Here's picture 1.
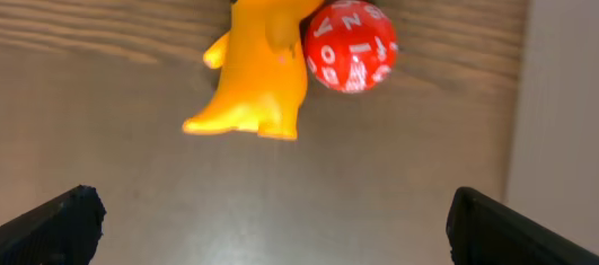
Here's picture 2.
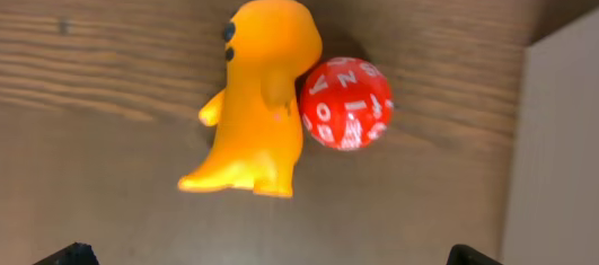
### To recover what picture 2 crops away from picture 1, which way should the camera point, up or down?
down

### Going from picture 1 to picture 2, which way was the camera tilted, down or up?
up

